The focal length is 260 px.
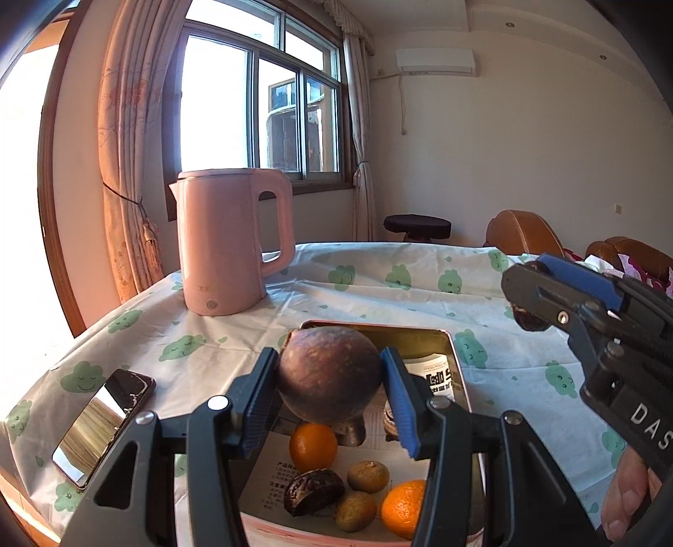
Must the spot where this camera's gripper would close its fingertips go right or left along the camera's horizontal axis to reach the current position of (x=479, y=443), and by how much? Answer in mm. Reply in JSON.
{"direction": "right", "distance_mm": 48}

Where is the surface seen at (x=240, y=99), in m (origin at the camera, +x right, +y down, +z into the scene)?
(-0.513, -1.094, 1.129)

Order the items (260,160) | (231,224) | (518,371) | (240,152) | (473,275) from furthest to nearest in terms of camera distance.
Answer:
(260,160) > (240,152) > (473,275) > (231,224) > (518,371)

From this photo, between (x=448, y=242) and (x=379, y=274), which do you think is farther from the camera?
(x=448, y=242)

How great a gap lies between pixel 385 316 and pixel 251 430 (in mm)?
293

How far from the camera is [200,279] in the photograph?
343mm

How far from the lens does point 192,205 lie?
30.6 cm

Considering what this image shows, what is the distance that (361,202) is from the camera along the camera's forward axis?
7.524 ft

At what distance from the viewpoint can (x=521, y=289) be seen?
92mm

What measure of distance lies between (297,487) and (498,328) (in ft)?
1.063

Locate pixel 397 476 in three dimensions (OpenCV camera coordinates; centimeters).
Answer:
(4.9, 13.5, 14.3)

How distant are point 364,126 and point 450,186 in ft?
3.260

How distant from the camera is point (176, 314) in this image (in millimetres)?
356

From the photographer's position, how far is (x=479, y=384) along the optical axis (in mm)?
216

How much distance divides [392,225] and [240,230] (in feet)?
6.150

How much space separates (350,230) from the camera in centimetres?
237.9

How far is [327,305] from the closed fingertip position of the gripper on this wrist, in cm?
25.4

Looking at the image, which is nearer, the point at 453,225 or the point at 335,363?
the point at 335,363

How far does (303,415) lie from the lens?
99mm

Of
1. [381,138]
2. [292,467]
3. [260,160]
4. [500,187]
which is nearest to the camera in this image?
[292,467]

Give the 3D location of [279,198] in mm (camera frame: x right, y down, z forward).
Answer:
(-74, -134, 367)

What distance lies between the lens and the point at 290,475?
14.7 cm

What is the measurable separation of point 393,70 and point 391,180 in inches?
49.46

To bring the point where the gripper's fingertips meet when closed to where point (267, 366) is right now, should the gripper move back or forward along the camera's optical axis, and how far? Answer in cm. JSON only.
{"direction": "back", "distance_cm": 2.9}

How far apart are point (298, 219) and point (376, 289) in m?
1.398

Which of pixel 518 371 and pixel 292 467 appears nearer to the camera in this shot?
pixel 292 467

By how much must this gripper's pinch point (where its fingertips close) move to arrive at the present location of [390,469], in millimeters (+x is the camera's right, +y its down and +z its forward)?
(45, 97, 20)
